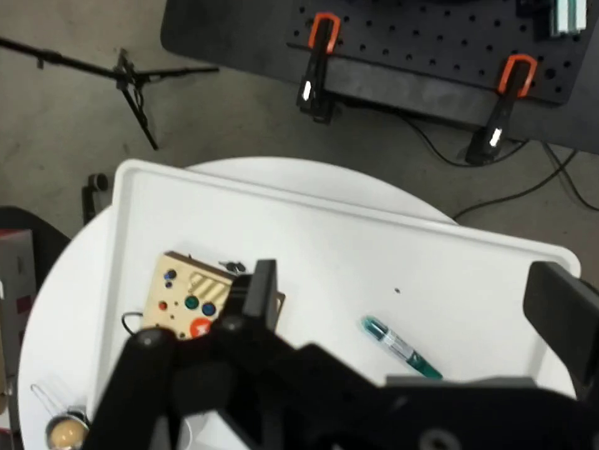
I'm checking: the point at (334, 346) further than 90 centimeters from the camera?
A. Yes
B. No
B. No
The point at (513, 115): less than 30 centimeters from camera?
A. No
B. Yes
A. No
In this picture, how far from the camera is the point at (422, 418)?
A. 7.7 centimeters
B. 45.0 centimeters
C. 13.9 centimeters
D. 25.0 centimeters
A. 7.7 centimeters
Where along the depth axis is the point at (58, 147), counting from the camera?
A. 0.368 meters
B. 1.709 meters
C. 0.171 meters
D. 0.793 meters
B. 1.709 meters
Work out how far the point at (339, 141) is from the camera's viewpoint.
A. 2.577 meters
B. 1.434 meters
B. 1.434 meters
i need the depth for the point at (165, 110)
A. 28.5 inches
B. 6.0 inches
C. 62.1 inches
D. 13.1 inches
C. 62.1 inches
